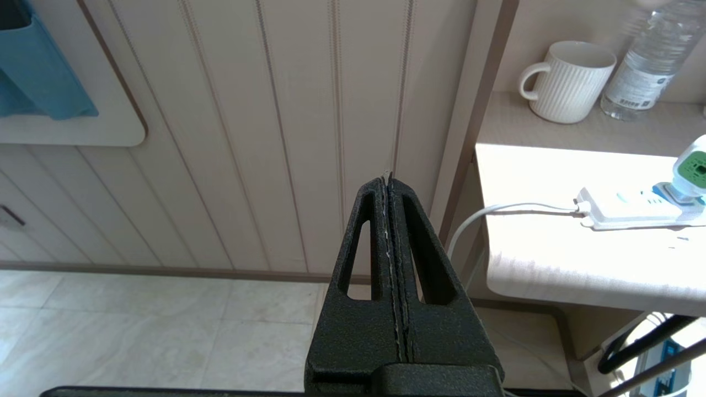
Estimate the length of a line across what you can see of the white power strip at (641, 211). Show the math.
Actual size ≈ 4.6 cm
Endpoints: (640, 189), (642, 227)
Apparent size = √((642 − 640)² + (227 − 189)²) = 38 px
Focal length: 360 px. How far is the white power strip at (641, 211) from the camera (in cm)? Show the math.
Depth = focal length × actual size ÷ apparent size = 360 × 4.6 ÷ 38 = 43.6 cm
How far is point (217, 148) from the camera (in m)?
0.78
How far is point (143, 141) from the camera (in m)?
0.78
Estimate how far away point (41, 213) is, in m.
1.00
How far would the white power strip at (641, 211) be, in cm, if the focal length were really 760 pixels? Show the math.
Depth = focal length × actual size ÷ apparent size = 760 × 4.6 ÷ 38 = 92.0 cm
